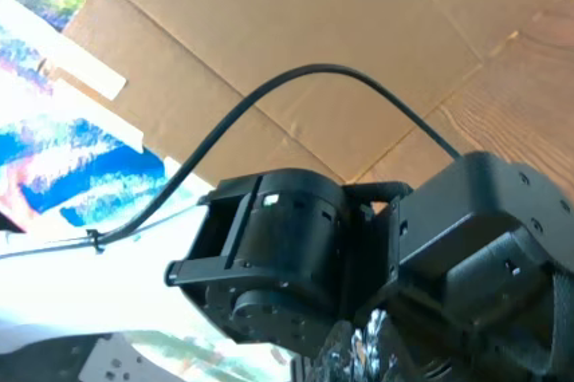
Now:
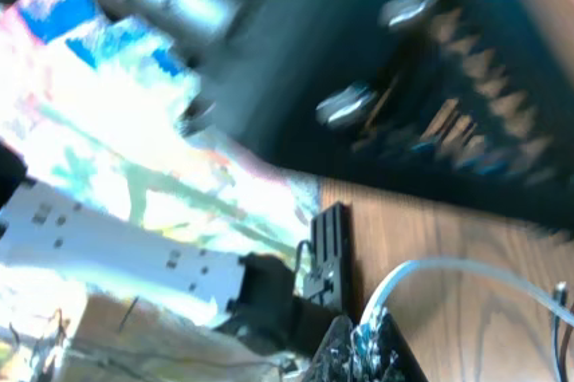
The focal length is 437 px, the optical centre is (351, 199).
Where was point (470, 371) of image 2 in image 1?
out of view
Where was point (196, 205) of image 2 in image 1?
[172, 354]
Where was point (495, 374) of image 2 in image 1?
out of view
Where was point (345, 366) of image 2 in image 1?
on the gripper
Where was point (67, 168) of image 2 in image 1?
hidden
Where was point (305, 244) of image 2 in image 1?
out of view
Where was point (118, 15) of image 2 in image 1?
moved
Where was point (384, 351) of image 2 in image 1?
on the gripper
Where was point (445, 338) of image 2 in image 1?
out of view
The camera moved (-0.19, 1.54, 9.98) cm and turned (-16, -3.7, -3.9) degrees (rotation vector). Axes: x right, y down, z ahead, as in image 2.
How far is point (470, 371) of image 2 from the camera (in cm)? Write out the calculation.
Match in image 1: out of view, so can't triangulate
Estimated depth ≈ 39.2 cm
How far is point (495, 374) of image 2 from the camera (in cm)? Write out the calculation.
Match in image 1: out of view, so can't triangulate
Estimated depth ≈ 37.4 cm
